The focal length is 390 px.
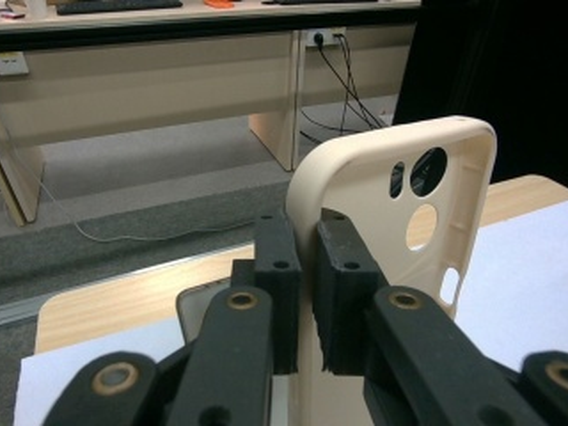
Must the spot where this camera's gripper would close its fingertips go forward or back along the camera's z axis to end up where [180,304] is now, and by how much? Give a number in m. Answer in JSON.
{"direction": "forward", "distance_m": 0.131}

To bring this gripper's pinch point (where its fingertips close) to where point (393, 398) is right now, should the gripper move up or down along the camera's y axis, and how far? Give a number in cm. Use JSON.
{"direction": "down", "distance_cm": 2.5}

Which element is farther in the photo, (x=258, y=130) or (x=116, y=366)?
(x=258, y=130)

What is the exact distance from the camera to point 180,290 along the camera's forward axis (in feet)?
1.468

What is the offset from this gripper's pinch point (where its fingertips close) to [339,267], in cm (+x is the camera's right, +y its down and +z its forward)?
(0.7, 0.4, -3.4)

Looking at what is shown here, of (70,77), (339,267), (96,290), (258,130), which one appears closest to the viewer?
(339,267)

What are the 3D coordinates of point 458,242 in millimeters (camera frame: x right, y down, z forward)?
(93, 16, 210)

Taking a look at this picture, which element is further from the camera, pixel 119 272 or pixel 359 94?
pixel 359 94

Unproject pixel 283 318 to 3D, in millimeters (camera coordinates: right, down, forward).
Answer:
(0, 23, 83)

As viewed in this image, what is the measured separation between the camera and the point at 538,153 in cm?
126.4

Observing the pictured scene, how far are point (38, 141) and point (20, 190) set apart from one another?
24.3 cm

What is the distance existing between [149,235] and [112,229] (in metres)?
0.165

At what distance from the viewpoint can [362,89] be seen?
1813 millimetres

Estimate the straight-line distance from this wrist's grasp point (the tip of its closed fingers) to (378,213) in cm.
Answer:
6.6

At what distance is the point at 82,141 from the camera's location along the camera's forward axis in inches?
85.62

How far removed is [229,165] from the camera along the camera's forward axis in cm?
198.6

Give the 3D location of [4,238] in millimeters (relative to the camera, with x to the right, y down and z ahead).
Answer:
(-1120, 103, 1483)

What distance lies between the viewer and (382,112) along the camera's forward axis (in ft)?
7.307

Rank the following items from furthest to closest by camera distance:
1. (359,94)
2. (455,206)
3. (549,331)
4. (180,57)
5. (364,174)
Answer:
1. (359,94)
2. (180,57)
3. (549,331)
4. (455,206)
5. (364,174)

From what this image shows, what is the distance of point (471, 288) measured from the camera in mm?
439

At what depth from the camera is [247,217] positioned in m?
1.641

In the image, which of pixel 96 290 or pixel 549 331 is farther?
pixel 96 290

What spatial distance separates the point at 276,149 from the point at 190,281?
62.89 inches

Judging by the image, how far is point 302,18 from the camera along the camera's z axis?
3.713 feet

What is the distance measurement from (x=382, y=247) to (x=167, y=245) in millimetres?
1397

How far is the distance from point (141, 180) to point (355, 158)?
74.26 inches

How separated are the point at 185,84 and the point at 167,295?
1260 millimetres
